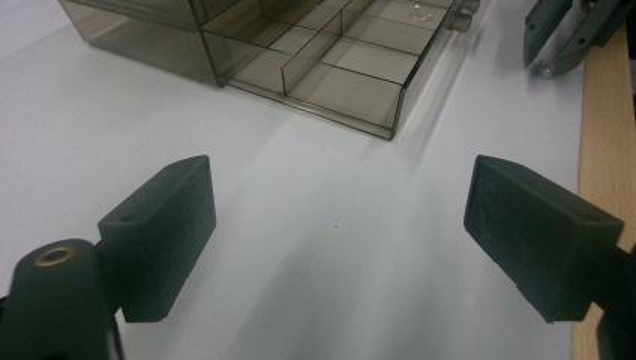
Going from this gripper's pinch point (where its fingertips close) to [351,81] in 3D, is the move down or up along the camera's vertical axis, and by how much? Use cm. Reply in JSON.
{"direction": "up", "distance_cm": 5.3}

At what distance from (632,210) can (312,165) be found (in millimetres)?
151

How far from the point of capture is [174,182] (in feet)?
0.269

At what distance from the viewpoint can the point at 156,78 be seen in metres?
0.209

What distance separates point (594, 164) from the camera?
0.169 metres

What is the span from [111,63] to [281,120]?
0.141 m

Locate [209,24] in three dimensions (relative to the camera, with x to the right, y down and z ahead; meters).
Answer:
(-0.056, -0.081, 0.169)

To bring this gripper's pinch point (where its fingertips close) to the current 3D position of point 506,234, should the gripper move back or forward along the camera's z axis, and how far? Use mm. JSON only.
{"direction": "back", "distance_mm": 36}

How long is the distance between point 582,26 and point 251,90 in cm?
18.0

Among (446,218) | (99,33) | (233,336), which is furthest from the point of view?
(99,33)

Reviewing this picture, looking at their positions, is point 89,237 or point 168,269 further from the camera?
point 89,237

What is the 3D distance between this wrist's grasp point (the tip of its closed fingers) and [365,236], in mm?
24

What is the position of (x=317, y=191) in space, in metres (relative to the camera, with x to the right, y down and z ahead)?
(0.000, 0.005, 0.144)

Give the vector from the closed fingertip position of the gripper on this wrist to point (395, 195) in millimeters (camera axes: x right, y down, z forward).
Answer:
(23, 0, 27)

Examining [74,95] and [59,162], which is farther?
[74,95]

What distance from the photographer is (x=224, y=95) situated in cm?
19.2

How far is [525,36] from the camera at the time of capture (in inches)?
7.17

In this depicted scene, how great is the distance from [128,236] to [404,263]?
91 mm

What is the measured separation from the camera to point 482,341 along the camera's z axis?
0.334ft

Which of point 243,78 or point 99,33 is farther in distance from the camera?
point 99,33

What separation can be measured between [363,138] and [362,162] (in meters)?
0.016

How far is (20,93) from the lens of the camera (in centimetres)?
20.7

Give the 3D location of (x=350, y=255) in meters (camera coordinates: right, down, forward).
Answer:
(0.013, 0.029, 0.123)

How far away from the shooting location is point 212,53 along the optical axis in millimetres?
177

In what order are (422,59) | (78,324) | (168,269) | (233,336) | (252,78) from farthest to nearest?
1. (252,78)
2. (422,59)
3. (233,336)
4. (168,269)
5. (78,324)

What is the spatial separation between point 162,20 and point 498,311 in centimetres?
20.7

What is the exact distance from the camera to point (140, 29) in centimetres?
19.2
